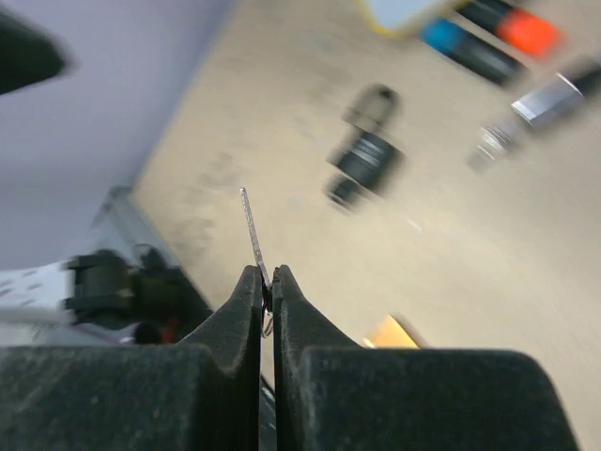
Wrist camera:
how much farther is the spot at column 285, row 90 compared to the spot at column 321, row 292 ~110 mm
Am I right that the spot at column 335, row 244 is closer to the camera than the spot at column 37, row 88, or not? Yes
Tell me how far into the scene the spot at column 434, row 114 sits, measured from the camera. ~413 mm
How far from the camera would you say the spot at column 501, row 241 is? ~349 mm
